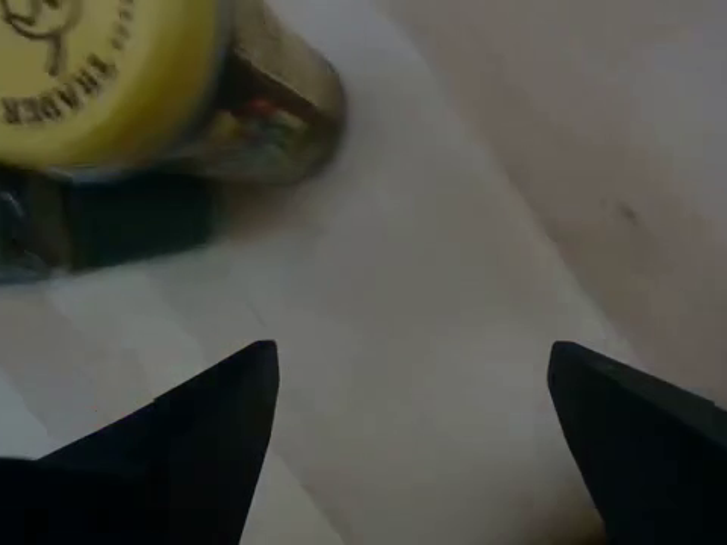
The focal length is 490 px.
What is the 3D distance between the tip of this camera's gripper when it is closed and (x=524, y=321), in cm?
7.4

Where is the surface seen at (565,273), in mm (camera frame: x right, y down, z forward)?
(68, 0, 163)

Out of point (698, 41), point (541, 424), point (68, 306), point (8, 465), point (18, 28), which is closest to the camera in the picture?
point (8, 465)

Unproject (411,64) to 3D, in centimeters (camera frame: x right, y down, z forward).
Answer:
(1.6, -6.9, 16.2)

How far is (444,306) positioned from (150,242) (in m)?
0.10

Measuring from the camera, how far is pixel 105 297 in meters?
0.20

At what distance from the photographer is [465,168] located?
164 millimetres

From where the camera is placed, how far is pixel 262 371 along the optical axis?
92mm

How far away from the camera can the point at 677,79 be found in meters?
0.15

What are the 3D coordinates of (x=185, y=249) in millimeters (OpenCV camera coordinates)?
(-66, -9, 184)

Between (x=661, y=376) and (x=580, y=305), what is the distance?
36mm

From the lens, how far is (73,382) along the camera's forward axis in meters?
0.21

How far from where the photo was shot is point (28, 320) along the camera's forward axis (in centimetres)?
20.8

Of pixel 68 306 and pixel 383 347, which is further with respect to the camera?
pixel 68 306

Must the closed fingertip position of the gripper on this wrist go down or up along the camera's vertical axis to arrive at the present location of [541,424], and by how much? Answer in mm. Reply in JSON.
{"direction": "down", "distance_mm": 36}

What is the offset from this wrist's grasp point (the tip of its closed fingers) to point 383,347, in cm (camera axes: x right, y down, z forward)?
(-0.4, 0.9, 7.0)

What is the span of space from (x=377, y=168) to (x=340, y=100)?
0.03 m

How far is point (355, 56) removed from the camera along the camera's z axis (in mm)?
165

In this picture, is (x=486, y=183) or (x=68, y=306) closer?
(x=486, y=183)

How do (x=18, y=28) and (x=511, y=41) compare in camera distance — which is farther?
(x=511, y=41)

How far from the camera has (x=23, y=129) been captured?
0.08 metres

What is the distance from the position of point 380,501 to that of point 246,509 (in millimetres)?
117

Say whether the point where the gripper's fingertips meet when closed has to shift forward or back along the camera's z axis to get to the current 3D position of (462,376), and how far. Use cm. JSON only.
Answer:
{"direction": "forward", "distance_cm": 6.7}

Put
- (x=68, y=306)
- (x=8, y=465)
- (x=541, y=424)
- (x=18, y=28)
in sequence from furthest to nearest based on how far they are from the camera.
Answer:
(x=68, y=306) > (x=541, y=424) > (x=18, y=28) > (x=8, y=465)

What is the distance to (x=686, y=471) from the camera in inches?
2.56

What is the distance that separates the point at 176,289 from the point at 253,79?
11.2 centimetres

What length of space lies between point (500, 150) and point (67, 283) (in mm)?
178
